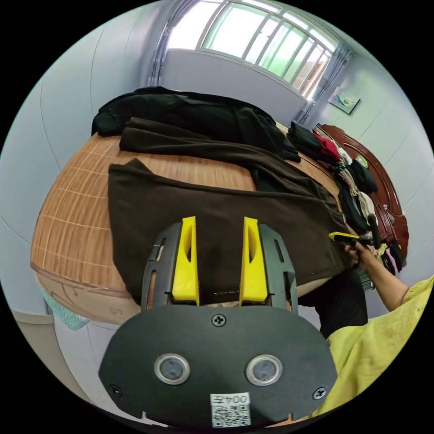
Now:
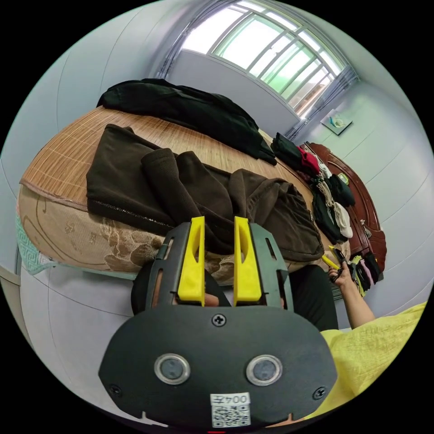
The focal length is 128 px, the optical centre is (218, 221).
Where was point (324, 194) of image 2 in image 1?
[347, 183]
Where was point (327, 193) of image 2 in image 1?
[351, 181]
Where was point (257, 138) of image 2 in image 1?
[279, 136]
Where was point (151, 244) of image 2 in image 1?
hidden
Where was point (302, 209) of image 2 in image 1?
[335, 214]
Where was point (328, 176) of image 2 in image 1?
[349, 162]
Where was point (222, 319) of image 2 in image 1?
on the gripper
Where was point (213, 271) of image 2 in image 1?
hidden
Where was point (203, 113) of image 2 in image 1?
[220, 120]
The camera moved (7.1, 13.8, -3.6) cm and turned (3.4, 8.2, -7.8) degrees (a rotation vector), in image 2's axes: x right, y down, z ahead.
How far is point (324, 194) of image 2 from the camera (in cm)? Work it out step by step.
Same point in image 1: (347, 183)
Lens distortion: too large to triangulate
Estimated depth: about 112.4 cm
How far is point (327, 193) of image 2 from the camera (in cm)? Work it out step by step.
Same point in image 1: (351, 181)
Lens distortion: too large to triangulate
Estimated depth: about 108.7 cm
